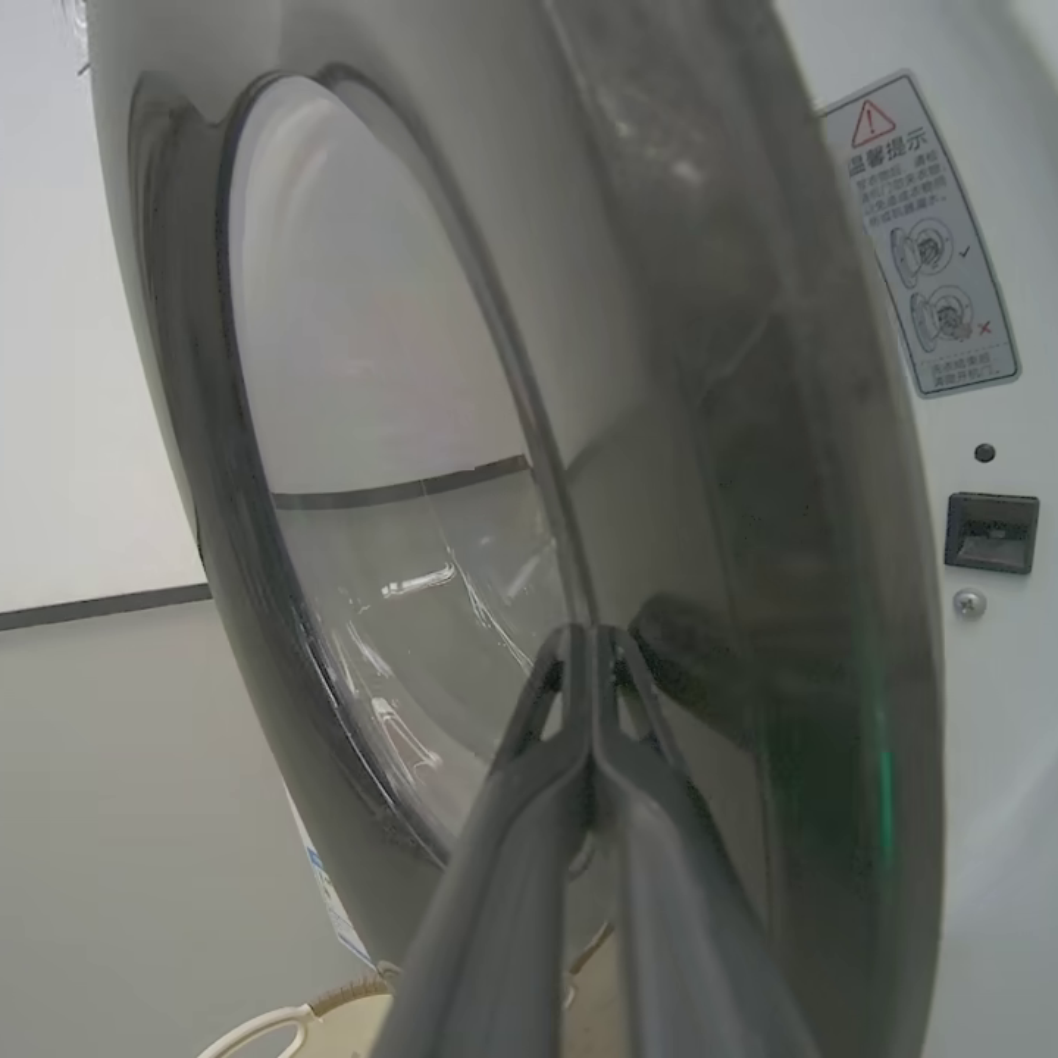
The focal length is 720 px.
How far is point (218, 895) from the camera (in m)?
0.678
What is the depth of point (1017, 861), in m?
0.160
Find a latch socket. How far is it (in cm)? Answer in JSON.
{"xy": [992, 532], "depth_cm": 15.2}
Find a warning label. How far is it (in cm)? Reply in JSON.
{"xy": [920, 237], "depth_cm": 14.2}
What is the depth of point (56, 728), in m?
1.017
